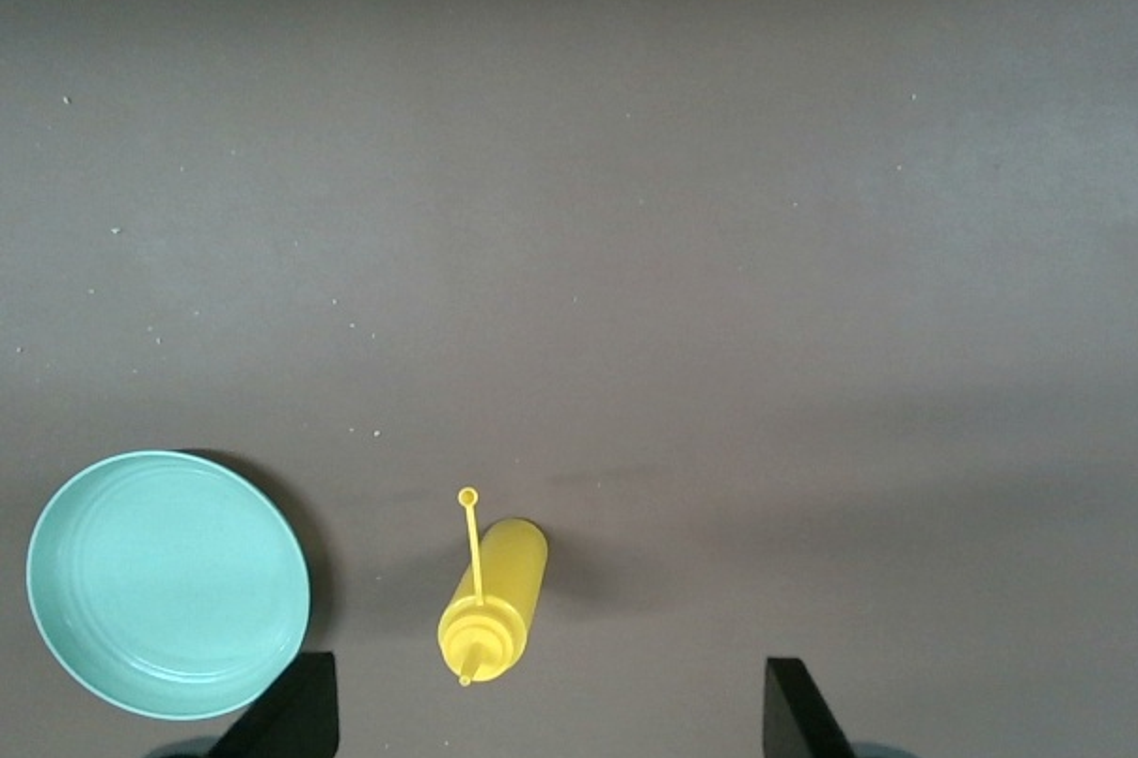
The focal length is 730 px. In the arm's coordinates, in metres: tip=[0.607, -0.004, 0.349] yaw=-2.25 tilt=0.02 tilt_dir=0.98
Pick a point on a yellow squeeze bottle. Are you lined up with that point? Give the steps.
Yellow squeeze bottle: at (491, 610)
Where the gripper would land: (597, 434)
Error right in the picture ≈ -0.053 m
Error up in the picture ≈ -0.071 m
Picture right, in the arm's axes = (cos(yaw), sin(yaw)) = (cos(-2.25), sin(-2.25)) = (-0.628, -0.778)
Picture up, in the arm's axes = (-sin(yaw), cos(yaw)) = (0.778, -0.628)
Move = error right × picture right + error up × picture up = -0.053 × (-0.628, -0.778) + (-0.071) × (0.778, -0.628) = (-0.022, 0.086) m
Target = tip + move = (0.607, -0.004) + (-0.022, 0.086) = (0.585, 0.082) m
Distance to move = √((-0.022)² + 0.086²) = 0.089 m
Lined up (within 0.02 m)? 0.089 ≥ 0.02, so no
